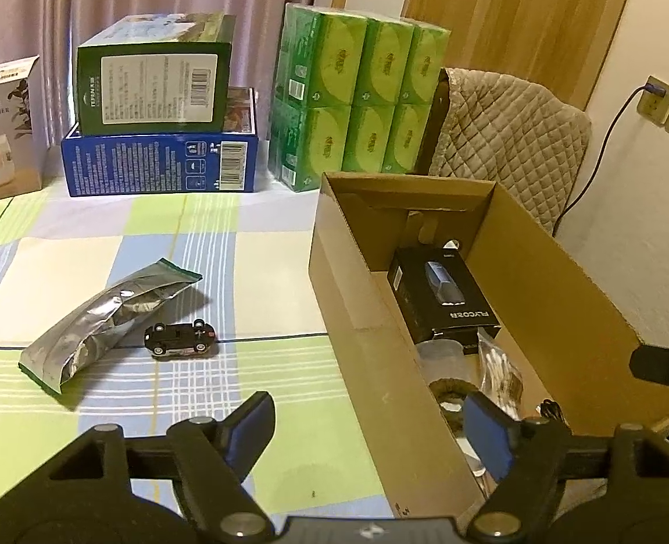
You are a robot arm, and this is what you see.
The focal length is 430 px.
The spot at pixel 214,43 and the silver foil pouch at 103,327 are 13.8 inches apart.
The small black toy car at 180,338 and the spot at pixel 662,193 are 34.6 inches apart.
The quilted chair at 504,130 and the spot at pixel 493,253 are 16.5 inches apart.
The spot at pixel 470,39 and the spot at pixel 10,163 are 31.7 inches apart.
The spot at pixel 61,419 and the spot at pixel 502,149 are 33.5 inches apart.
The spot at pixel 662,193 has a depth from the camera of 26.8 inches.
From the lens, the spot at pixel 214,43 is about 18.3 inches away.
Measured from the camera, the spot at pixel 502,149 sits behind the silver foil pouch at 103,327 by 18.6 inches.
